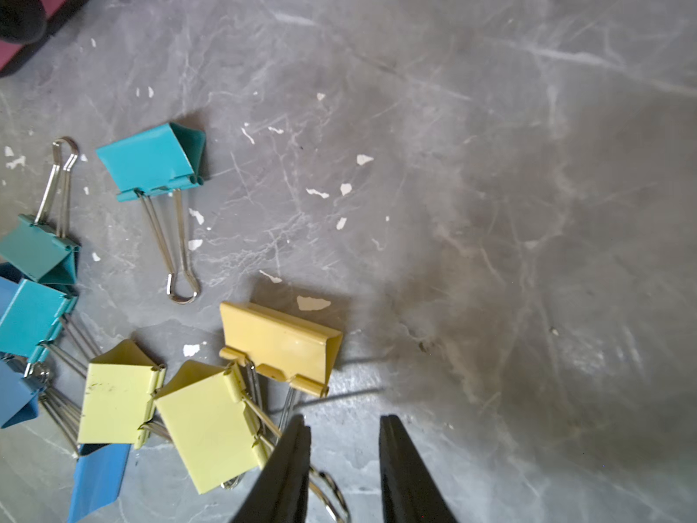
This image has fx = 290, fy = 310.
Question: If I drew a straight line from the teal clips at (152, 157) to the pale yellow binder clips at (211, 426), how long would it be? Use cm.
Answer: About 11.7 centimetres.

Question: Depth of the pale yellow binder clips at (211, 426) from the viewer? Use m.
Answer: About 0.124 metres.

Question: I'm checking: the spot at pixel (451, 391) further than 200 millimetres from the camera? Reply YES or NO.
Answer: NO.

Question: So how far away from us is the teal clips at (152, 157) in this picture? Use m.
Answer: About 0.135 metres.

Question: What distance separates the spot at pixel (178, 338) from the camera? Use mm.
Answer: About 161 millimetres.

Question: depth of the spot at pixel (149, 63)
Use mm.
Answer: About 151 millimetres.

